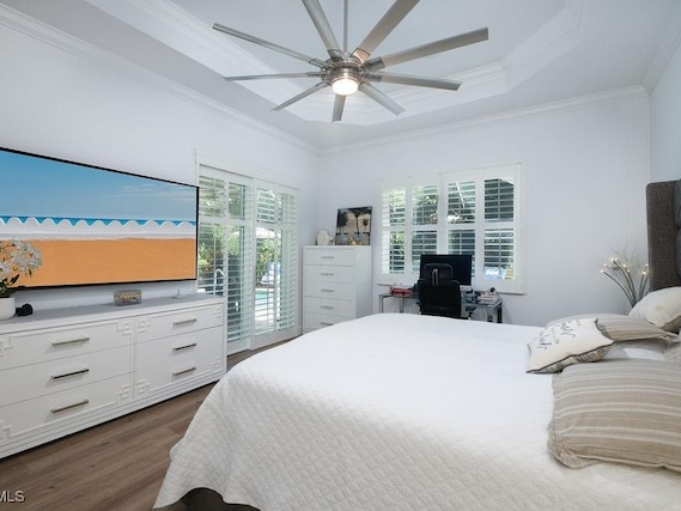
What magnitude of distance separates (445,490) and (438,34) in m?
3.15

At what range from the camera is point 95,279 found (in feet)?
8.01

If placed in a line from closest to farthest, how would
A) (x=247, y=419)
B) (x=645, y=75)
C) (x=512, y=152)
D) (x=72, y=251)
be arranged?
(x=247, y=419)
(x=72, y=251)
(x=645, y=75)
(x=512, y=152)

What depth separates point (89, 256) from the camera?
94.9 inches

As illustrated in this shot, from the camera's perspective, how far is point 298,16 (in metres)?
2.56

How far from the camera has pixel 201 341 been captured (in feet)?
9.45

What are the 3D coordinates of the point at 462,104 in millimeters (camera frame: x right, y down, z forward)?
(1255, -1560, 3555)

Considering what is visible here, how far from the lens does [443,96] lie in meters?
3.63

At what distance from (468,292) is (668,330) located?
2060 mm

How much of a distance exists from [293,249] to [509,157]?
2794mm

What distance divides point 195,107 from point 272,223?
5.08 feet

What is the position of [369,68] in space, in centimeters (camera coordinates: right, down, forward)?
(17, -112, 203)

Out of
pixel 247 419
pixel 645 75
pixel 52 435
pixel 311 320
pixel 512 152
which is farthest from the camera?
pixel 311 320

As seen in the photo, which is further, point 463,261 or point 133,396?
point 463,261

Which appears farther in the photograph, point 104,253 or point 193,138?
point 193,138

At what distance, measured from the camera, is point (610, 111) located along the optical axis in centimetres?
333

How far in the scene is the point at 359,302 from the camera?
14.1 ft

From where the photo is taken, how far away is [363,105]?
158 inches

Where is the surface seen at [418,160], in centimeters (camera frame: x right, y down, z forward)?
(98, -120, 434)

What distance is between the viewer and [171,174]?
308cm

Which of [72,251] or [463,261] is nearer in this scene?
[72,251]

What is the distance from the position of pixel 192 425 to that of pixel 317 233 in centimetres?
369

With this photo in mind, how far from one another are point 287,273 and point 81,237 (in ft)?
8.04
